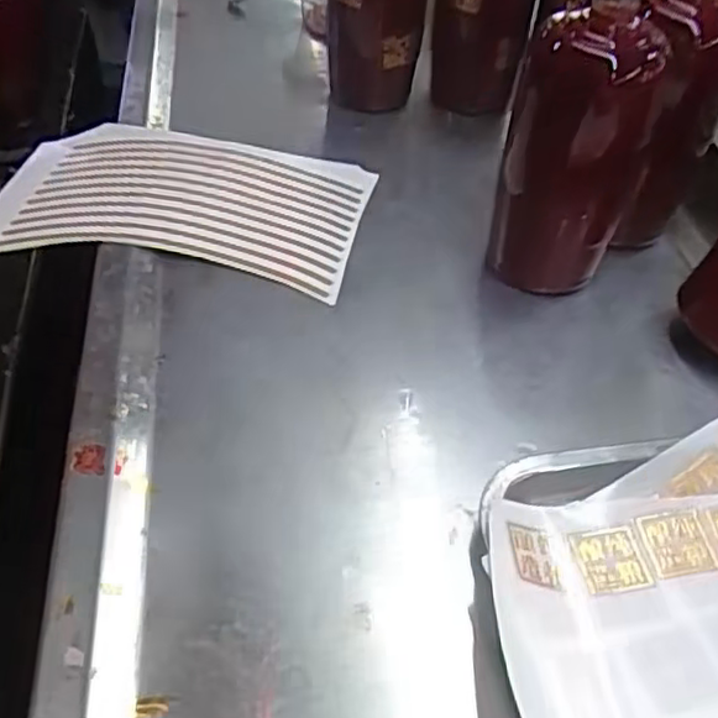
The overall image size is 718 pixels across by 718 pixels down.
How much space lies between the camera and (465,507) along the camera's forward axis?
409 millimetres

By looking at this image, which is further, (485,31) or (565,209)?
(485,31)

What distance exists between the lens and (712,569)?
0.382 metres

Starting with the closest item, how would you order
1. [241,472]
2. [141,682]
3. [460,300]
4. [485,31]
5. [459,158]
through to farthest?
[141,682] < [241,472] < [460,300] < [459,158] < [485,31]

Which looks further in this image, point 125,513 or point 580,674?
point 125,513

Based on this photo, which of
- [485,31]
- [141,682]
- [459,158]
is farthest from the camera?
[485,31]

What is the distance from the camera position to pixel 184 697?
33.2cm

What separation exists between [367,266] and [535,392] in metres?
0.148

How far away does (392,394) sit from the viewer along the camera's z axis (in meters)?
0.454

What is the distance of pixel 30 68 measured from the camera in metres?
0.885

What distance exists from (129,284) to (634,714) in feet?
1.213

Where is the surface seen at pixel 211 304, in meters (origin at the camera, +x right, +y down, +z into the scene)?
(-0.095, -0.035, 0.510)

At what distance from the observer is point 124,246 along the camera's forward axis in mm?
535

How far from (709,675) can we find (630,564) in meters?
0.059

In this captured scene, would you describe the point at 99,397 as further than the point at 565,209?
No

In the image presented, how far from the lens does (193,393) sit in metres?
0.453

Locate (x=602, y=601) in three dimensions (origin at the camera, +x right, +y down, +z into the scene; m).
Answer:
(0.115, 0.114, 0.369)

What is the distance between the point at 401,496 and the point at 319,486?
0.043 m

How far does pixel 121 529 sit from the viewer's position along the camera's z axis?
1.266 feet

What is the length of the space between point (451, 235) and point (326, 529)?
0.264m

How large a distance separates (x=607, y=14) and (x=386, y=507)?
30.4cm

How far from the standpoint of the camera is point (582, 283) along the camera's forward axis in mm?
541

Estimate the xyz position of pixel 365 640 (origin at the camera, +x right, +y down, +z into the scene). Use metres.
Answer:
(0.003, 0.127, 0.354)
